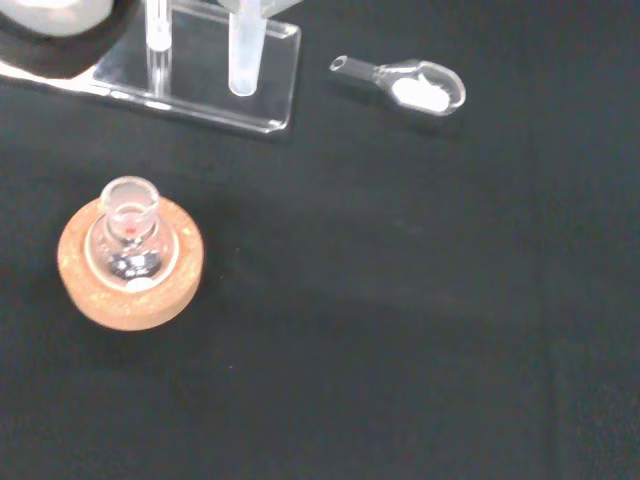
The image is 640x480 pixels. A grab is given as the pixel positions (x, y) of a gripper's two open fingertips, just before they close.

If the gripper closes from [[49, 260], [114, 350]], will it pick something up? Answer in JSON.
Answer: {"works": false, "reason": "slips"}

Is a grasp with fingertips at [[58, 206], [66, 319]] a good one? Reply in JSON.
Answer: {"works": false, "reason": "slips"}

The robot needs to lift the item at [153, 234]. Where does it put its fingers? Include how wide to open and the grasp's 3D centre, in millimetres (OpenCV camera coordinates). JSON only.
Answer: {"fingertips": [[55, 222], [204, 239]], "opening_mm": 75, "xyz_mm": [-100, -5, 323]}

